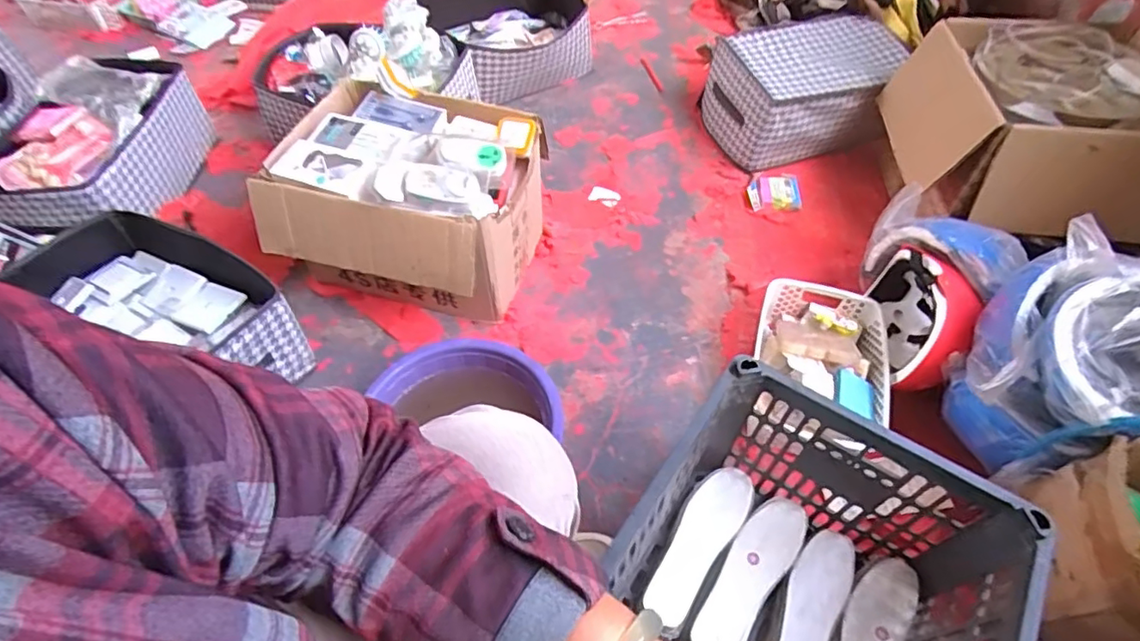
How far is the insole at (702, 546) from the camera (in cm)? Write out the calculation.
Endpoints: (739, 470), (655, 612)
Real size ~ 22.1 cm
Size in pixels = sqrt((739 - 655)**2 + (612 - 470)**2) = 165 px
Focal length ~ 580 px
Depth = focal length * real size / size in pixels = 580 * 22.1 / 165 = 77.7 cm
